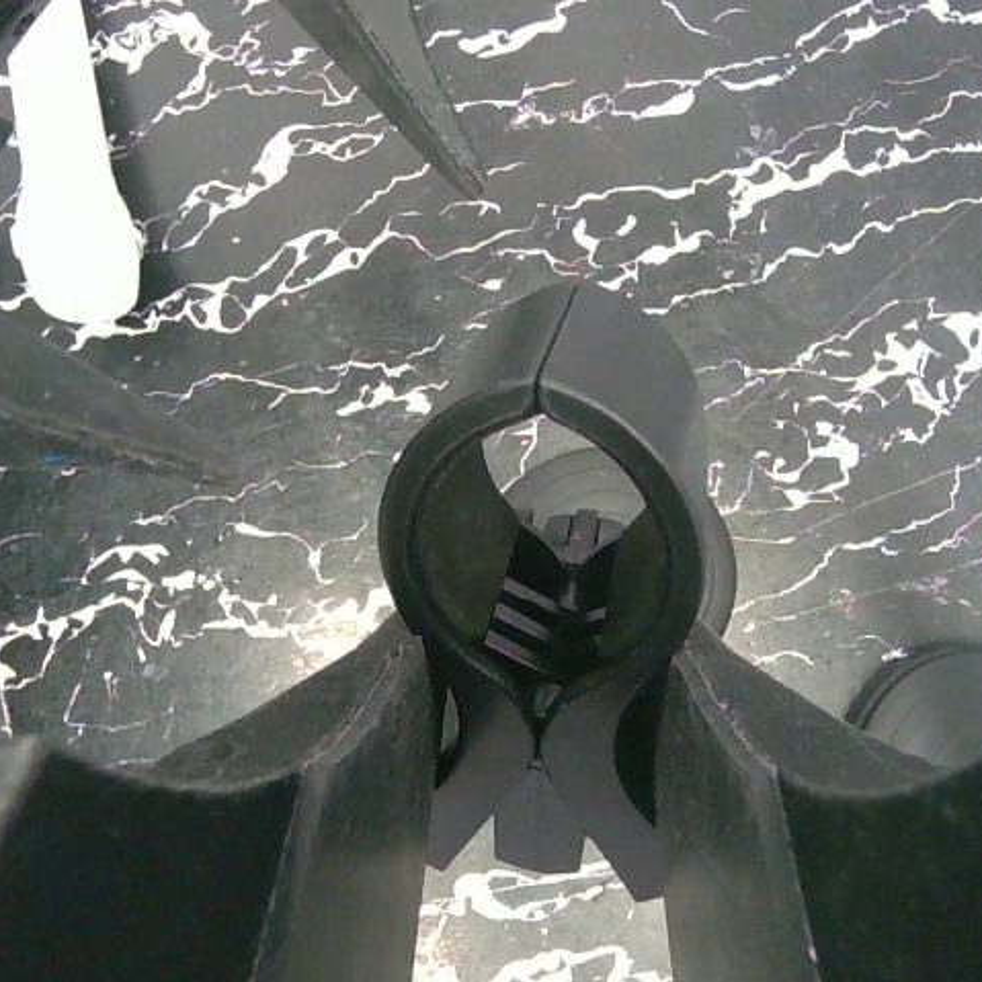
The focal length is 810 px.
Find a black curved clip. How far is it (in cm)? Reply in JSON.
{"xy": [550, 626], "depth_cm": 13.4}
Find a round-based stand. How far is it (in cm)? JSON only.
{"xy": [952, 702], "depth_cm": 32.7}
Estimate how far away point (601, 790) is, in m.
0.12
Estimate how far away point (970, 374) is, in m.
0.36
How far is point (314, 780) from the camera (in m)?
0.06
